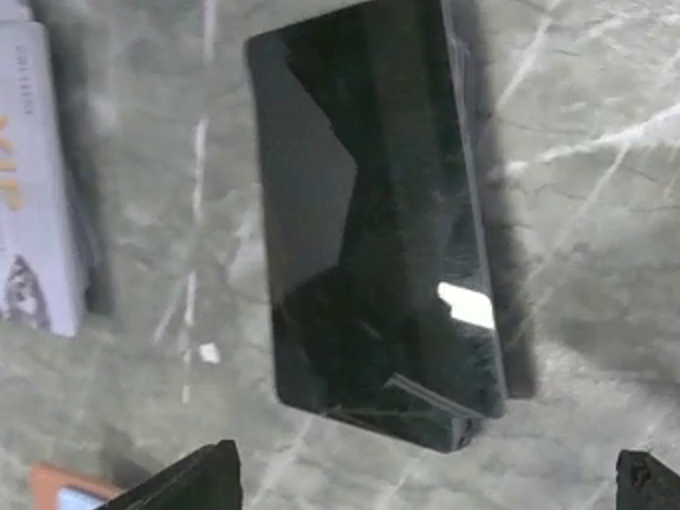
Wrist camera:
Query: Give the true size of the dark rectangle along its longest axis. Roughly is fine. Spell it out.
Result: ninety-one millimetres
